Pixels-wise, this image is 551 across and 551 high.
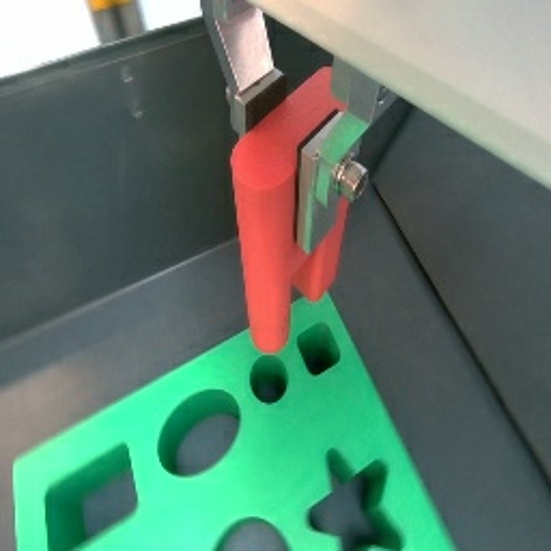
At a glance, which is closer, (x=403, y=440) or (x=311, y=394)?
(x=311, y=394)

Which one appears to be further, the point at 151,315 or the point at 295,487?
the point at 151,315

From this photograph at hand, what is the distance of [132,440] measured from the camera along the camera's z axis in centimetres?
21.8

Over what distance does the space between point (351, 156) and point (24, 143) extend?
0.227 meters

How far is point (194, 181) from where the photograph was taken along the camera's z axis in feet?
0.972

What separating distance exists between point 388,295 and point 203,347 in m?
0.175

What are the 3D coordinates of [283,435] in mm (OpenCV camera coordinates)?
(9, 79, 219)

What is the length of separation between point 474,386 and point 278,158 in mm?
257

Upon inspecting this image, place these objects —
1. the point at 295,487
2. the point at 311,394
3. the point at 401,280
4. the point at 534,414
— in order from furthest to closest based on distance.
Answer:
the point at 401,280 → the point at 534,414 → the point at 311,394 → the point at 295,487

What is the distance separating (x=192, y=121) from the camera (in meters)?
0.270

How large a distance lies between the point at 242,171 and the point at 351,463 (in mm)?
163

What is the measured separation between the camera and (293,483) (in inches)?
8.19

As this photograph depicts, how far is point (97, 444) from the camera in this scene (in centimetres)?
21.7

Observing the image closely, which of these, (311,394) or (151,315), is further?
(151,315)

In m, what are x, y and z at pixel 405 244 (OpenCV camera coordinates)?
(0.139, -0.024, 0.341)

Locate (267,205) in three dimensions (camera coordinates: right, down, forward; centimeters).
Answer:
(0.0, -1.9, 11.9)

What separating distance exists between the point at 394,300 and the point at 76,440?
271 mm

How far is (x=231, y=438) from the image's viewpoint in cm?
26.4

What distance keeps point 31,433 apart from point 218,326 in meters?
0.162

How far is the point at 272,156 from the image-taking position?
0.401 feet

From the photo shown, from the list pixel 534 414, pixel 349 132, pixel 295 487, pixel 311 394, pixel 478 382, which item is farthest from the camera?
pixel 478 382

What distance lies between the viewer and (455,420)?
0.272 metres

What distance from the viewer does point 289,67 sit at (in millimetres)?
275
